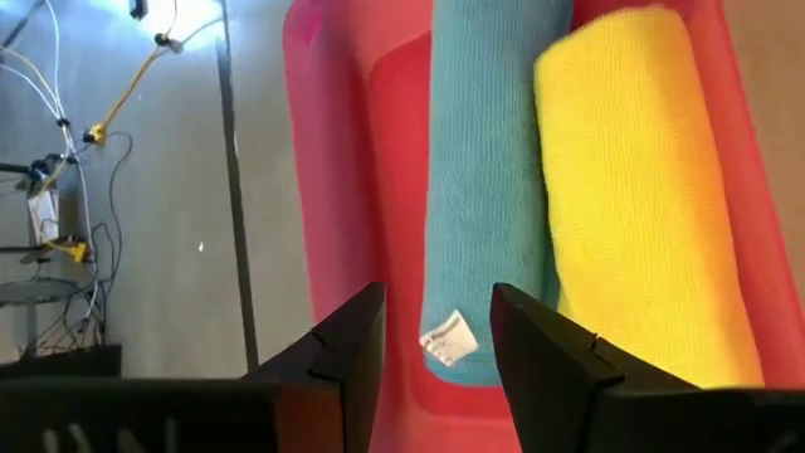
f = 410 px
> Can you say whether moving the gripper left would take it toward the yellow microfiber towel at x=638, y=219?
A: No
B: Yes
A
> Hey, can you tell whether the gripper is left or right of the teal-blue microfiber towel at x=487, y=239 in this picture?
A: left
B: right
A
